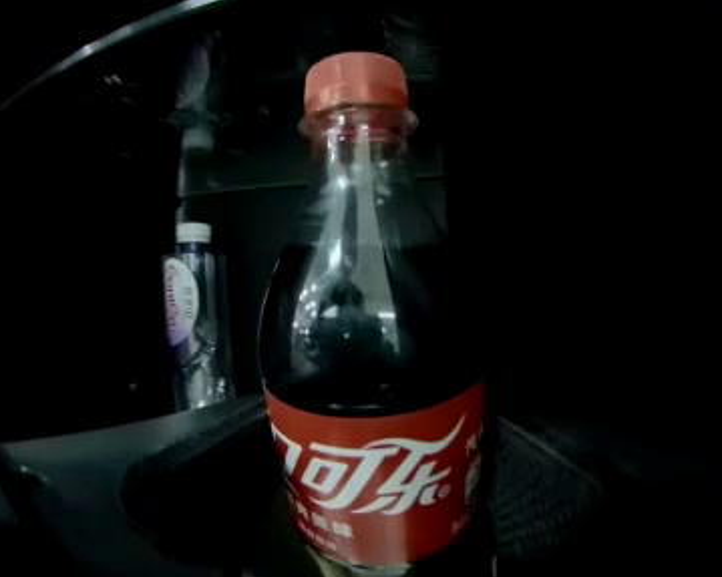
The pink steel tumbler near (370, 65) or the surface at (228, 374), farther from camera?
I can't find the pink steel tumbler in this picture.

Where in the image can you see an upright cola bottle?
(363, 389)

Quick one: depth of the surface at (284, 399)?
About 2.7 inches.

